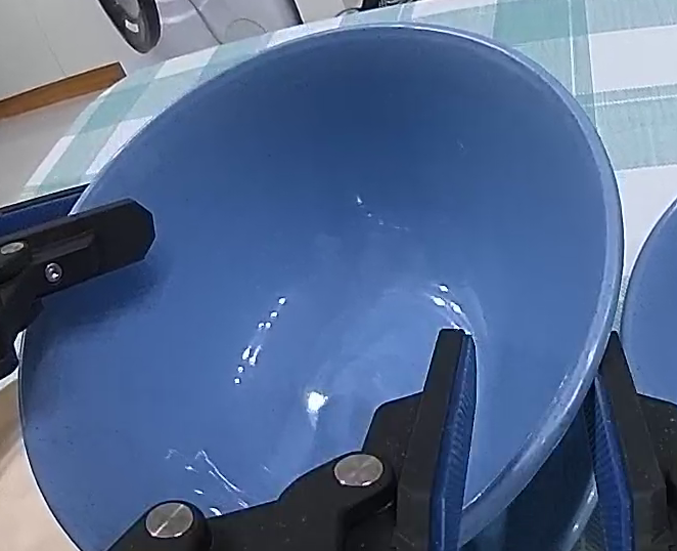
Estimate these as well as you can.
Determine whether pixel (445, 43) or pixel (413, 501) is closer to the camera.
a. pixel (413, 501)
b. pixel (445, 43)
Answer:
a
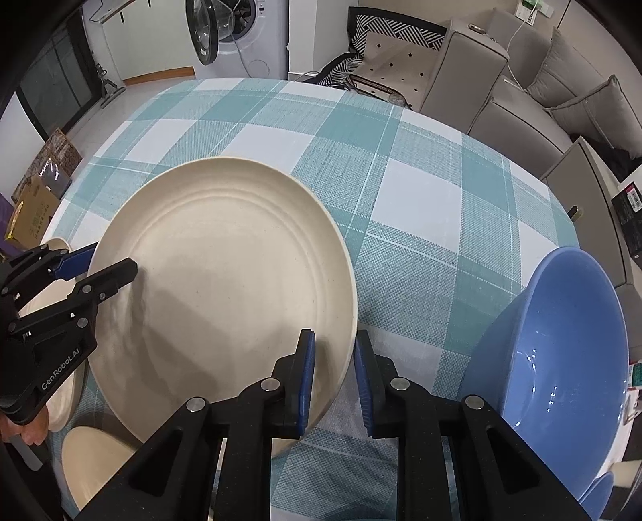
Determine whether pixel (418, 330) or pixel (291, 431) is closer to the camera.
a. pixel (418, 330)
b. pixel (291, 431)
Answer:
b
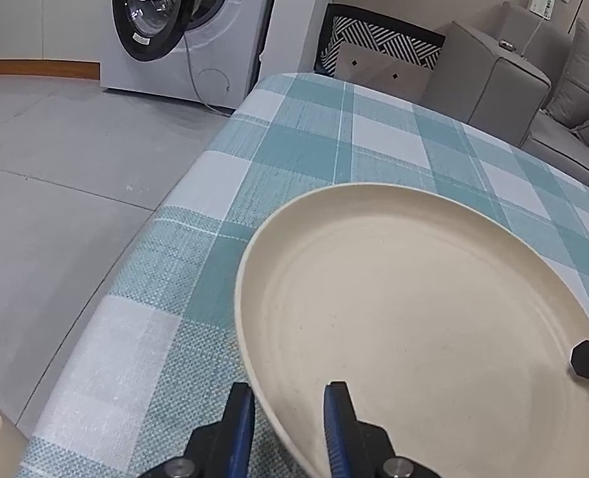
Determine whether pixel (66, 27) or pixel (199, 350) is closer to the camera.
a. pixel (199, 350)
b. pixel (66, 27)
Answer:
a
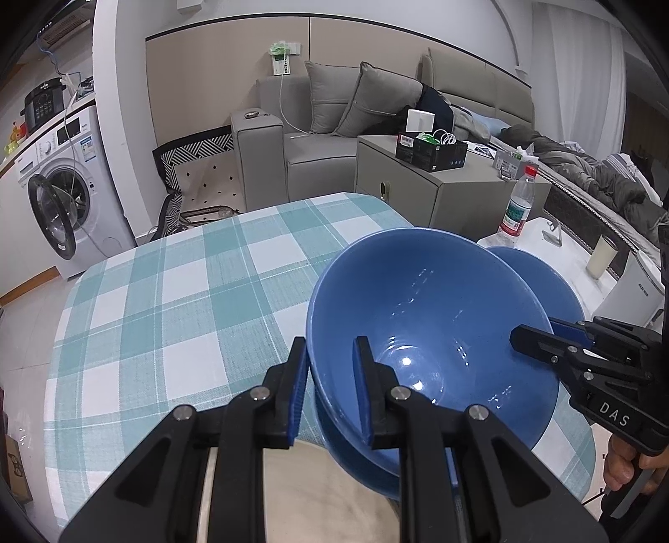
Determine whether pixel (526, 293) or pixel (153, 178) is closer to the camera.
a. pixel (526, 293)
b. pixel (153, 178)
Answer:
a
